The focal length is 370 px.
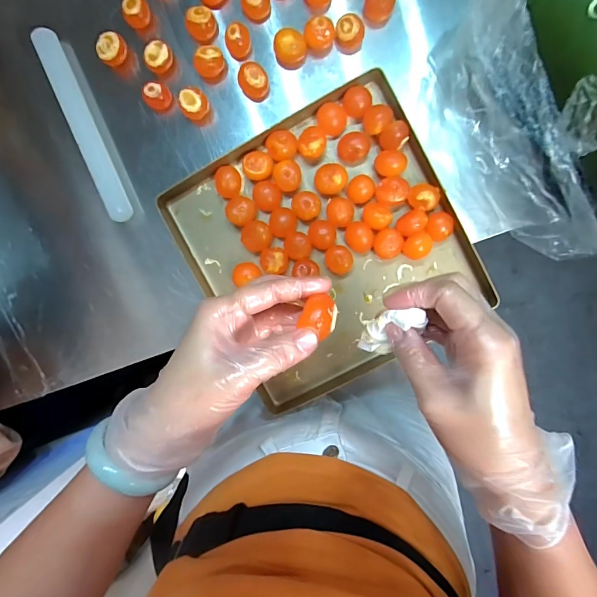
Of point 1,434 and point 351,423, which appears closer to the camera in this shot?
point 351,423

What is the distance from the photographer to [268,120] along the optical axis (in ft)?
1.407

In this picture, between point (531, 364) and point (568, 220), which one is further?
point (531, 364)

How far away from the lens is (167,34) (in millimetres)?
430

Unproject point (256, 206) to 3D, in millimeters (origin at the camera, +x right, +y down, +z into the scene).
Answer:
(-47, -102, 417)

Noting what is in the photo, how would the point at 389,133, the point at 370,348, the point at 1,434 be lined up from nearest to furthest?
the point at 370,348, the point at 389,133, the point at 1,434

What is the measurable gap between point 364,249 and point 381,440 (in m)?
0.208

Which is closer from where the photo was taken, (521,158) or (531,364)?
(521,158)

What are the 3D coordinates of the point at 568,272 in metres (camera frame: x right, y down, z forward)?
(0.894, -0.086, 1.241)

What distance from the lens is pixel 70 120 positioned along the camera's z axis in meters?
0.422

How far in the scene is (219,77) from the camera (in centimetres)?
42.4

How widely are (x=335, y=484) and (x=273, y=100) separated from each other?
1.326ft

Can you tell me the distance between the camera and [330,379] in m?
0.435

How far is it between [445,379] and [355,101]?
0.316m

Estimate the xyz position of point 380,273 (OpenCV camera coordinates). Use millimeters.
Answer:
(93, -29, 424)

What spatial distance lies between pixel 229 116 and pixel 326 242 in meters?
0.186

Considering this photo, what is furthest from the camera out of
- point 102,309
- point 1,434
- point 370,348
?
point 102,309

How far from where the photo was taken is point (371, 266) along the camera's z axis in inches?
16.73

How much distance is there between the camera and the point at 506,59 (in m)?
0.322

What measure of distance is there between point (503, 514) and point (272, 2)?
1.690 feet

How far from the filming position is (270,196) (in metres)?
0.416

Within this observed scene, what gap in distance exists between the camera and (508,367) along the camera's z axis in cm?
19.7

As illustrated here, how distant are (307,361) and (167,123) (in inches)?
12.68
